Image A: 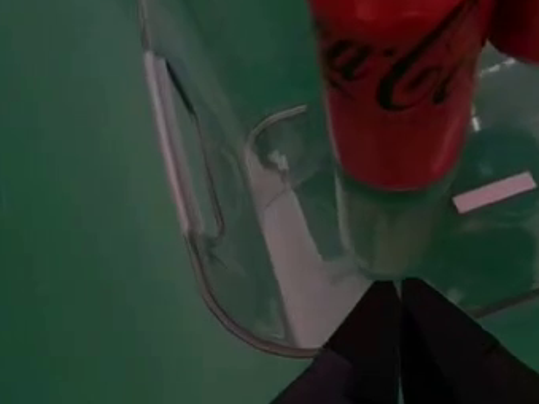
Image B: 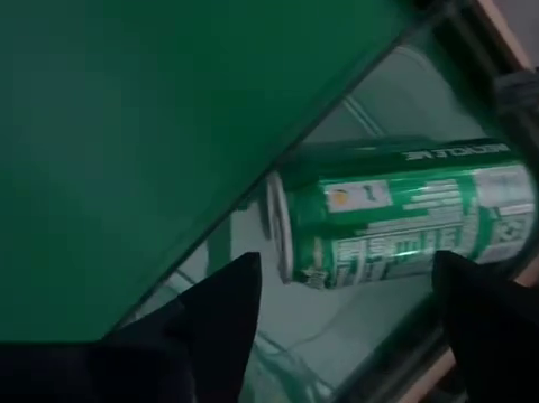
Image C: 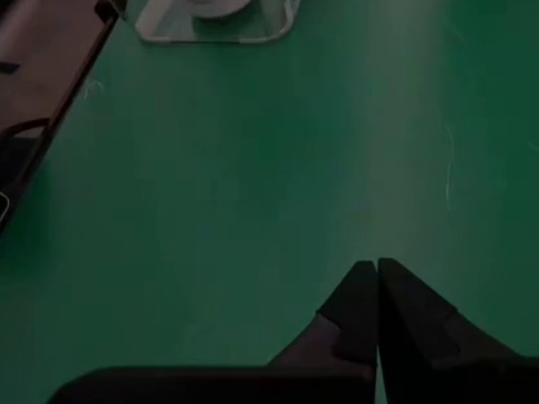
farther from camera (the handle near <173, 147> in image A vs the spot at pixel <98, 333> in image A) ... handle near <173, 147> in image A
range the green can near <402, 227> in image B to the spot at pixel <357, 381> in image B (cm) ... 14.2
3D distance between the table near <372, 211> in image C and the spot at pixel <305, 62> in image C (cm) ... 14.2
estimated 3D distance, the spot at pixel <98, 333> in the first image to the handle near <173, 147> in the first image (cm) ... 10.2
